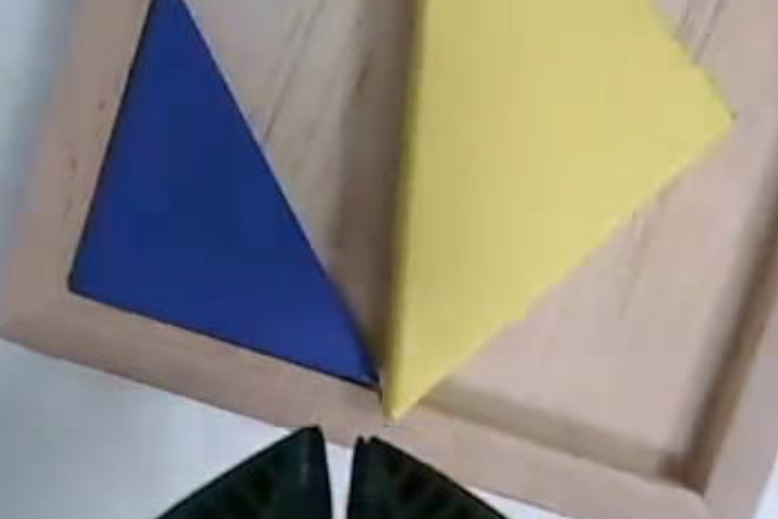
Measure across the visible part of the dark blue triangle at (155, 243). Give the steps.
Real size: about 4.0 cm
Edges: (70, 290), (275, 179)
Apparent size = sqrt((275 - 70)^2 + (290 - 179)^2) = 233 px
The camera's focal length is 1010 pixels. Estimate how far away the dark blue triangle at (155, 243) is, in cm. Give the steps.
Depth = focal length * real size / apparent size = 1010 * 4.0 / 233 = 17.3 cm
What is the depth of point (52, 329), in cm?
17.7
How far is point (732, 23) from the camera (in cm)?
17.9
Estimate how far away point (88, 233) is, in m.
0.175
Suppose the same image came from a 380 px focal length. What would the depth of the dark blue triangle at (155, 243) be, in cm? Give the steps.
Depth = focal length * real size / apparent size = 380 * 4.0 / 233 = 6.5 cm
